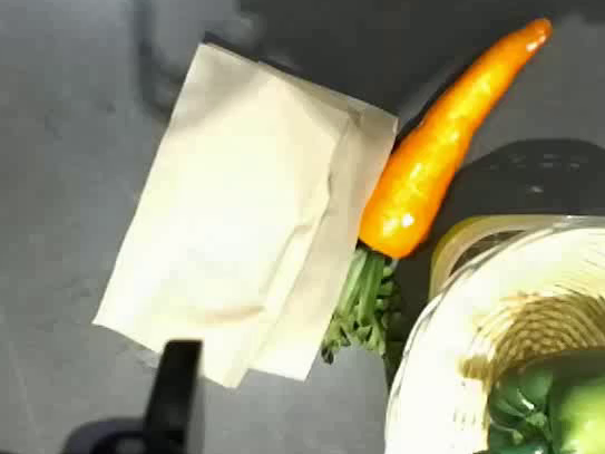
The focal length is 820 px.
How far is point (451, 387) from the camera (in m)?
0.386
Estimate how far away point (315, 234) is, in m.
0.419
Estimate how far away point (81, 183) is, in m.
0.451
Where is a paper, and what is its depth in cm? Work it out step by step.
Pixel: (273, 150)
Edges: (145, 188), (347, 263)
Size in the image = sqrt((347 - 145)^2 + (263 - 188)^2) = 215 px
True size: about 11.7 cm
Distance = focal length * true size / size in the image = 820 * 11.7 / 215 = 44.6 cm
